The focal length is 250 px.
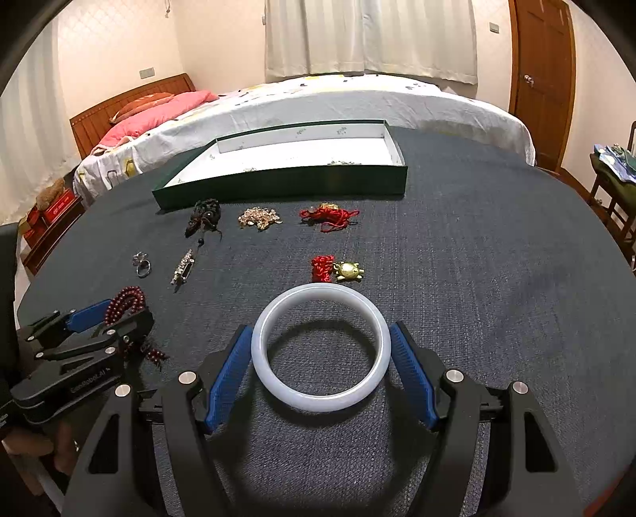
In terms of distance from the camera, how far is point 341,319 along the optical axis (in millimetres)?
151

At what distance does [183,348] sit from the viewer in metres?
0.145

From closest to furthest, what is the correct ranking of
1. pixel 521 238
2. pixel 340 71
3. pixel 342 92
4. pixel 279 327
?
1. pixel 279 327
2. pixel 521 238
3. pixel 342 92
4. pixel 340 71

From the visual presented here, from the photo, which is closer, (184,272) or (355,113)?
(184,272)

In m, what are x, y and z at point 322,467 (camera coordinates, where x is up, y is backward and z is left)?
(-0.099, -0.090, -0.001)

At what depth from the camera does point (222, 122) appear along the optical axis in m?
0.581

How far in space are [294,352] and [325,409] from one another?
5.0 cm

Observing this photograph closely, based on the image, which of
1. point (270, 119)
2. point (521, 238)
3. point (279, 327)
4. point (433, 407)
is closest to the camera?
point (433, 407)

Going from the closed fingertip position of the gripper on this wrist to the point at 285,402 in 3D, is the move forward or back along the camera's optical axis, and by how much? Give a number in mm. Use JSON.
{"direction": "back", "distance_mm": 34}

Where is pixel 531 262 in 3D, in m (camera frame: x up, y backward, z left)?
(0.004, -0.159, -0.190)

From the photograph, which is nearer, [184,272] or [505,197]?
[184,272]

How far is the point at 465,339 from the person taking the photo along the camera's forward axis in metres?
0.128

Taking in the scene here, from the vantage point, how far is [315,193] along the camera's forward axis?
0.828 feet

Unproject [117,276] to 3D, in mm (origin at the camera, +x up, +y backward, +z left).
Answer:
(-11, -207, 234)

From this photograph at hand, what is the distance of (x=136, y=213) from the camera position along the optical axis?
30.5 centimetres

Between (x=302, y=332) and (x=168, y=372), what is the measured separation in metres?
0.099

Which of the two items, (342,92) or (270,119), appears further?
(270,119)

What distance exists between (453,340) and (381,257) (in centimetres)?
8.4

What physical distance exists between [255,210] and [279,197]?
34mm

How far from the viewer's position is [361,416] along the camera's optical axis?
0.353 ft

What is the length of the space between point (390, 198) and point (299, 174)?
0.097 m

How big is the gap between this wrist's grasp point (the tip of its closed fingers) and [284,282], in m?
0.062

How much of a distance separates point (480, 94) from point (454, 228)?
82.19 inches

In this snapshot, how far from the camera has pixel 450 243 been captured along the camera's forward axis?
0.186 m

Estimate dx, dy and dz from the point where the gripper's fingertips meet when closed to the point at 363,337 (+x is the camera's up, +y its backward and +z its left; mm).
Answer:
(-6, -11, -24)

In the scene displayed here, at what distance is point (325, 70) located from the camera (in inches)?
55.51

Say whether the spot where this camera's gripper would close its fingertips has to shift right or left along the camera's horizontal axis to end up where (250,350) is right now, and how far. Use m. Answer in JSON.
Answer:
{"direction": "left", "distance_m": 0.036}
